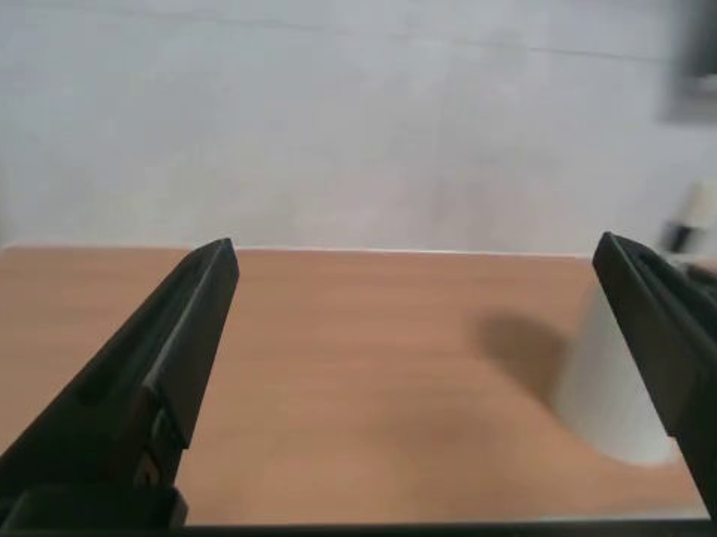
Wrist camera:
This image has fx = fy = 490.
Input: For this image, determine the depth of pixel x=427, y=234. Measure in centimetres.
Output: 100.4 centimetres
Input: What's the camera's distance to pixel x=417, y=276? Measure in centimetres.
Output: 91.4 centimetres
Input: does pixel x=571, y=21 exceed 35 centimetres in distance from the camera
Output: yes
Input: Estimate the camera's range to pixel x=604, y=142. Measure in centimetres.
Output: 95.1 centimetres
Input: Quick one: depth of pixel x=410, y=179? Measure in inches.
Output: 36.9 inches
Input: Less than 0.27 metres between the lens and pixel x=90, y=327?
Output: no
